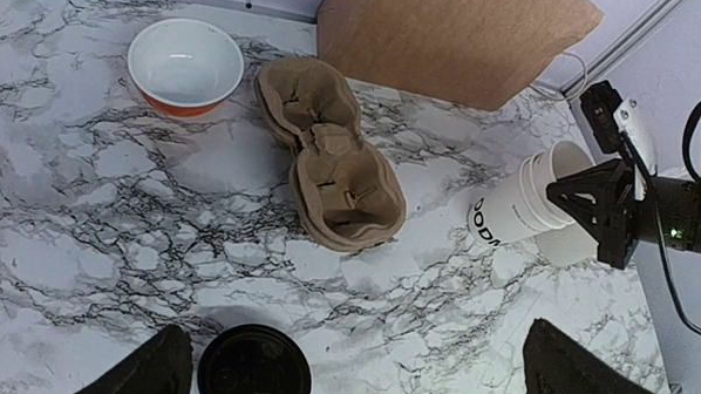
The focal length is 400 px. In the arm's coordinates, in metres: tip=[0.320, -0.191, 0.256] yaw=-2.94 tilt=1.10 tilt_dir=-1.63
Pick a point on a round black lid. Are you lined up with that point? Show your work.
Round black lid: at (253, 371)
Spot straight below the gripper: (225, 367)
Error right in the image ≈ 0.025 m
Error up in the image ≈ 0.000 m
Image right, in the arm's axes = (cos(yaw), sin(yaw)) = (cos(-2.94), sin(-2.94)) = (-0.980, -0.200)
Image up, in the arm's axes = (-sin(yaw), cos(yaw)) = (0.200, -0.980)
Move = error right * image right + error up * image up = 0.025 * (-0.980, -0.200) + 0.000 * (0.200, -0.980) = (-0.025, -0.005) m
New position = tip + move = (0.320, -0.191) + (-0.025, -0.005) = (0.295, -0.196) m
Distance to move = sqrt((-0.025)^2 + (-0.005)^2) = 0.025 m
Lined up (within 0.02 m)? 0.025 >= 0.02, so no
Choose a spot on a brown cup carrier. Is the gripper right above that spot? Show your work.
Brown cup carrier: at (349, 201)
Spot straight below the gripper: (225, 367)
Error right in the image ≈ 0.109 m
Error up in the image ≈ 0.173 m
Image right, in the arm's axes = (cos(yaw), sin(yaw)) = (cos(-2.94), sin(-2.94)) = (-0.980, -0.200)
Image up, in the arm's axes = (-sin(yaw), cos(yaw)) = (0.200, -0.980)
Move = error right * image right + error up * image up = 0.109 * (-0.980, -0.200) + 0.173 * (0.200, -0.980) = (-0.072, -0.191) m
New position = tip + move = (0.320, -0.191) + (-0.072, -0.191) = (0.248, -0.382) m
Distance to move = sqrt((-0.072)^2 + (-0.191)^2) = 0.204 m
Lined up (within 0.02 m)? 0.204 >= 0.02, so no
